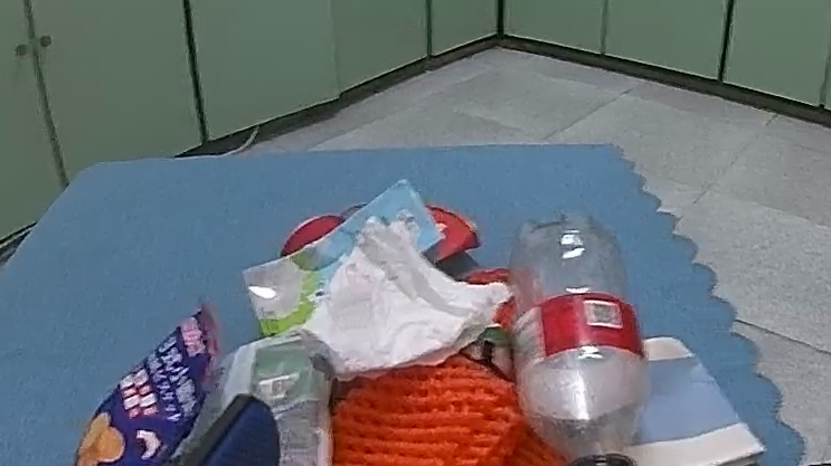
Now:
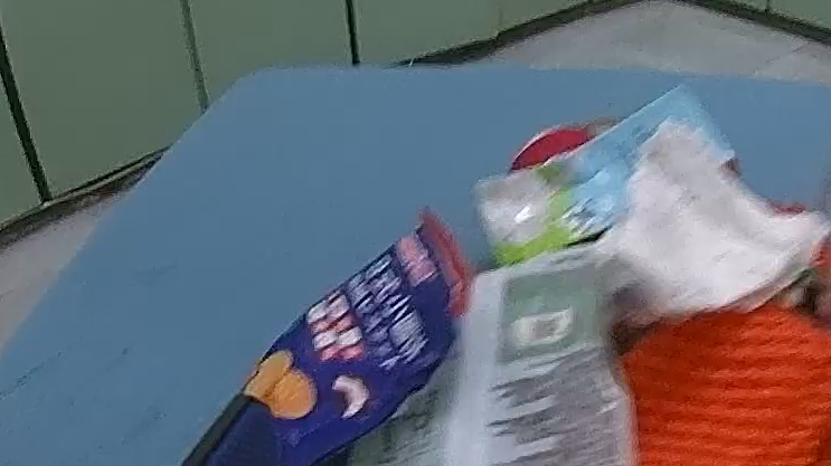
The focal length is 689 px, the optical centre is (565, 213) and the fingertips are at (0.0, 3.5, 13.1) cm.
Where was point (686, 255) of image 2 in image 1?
[375, 326]
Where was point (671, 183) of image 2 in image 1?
[375, 268]
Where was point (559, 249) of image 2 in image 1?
[307, 322]
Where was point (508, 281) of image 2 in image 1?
[257, 351]
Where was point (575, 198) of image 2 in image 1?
[321, 279]
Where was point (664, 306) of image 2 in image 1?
[347, 368]
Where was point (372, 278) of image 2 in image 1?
[163, 354]
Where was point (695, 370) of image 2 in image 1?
[386, 414]
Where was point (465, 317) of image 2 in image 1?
[226, 381]
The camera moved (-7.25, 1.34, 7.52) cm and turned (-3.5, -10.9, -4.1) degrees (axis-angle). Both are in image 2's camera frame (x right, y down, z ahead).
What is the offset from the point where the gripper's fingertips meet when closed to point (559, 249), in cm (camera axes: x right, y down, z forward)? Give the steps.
Same point in image 1: (307, 322)
Lens distortion: too large to triangulate
Depth ≈ 30.4 cm
Right of the camera = (x - centre x) · depth / focal length = (559 - 565) · 30.4 / 689 = -0.3 cm
Down from the camera = (y - centre y) · depth / focal length = (249 - 213) · 30.4 / 689 = 1.6 cm
Offset = (right, down, depth) - fingertips = (-0.3, 1.6, 30.4) - (0.0, 3.5, 13.1) = (-0.3, -1.9, 17.3) cm
Would the fingertips close on that exact spot? no
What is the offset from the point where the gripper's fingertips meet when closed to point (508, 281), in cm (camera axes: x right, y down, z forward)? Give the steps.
Same point in image 1: (257, 351)
Lens distortion: too large to triangulate
Depth ≈ 26.7 cm
Right of the camera = (x - centre x) · depth / focal length = (508 - 565) · 26.7 / 689 = -2.2 cm
Down from the camera = (y - centre y) · depth / focal length = (281 - 213) · 26.7 / 689 = 2.6 cm
Offset = (right, down, depth) - fingertips = (-2.2, 2.6, 26.7) - (0.0, 3.5, 13.1) = (-2.2, -0.9, 13.6) cm
Would the fingertips close on that exact spot? no
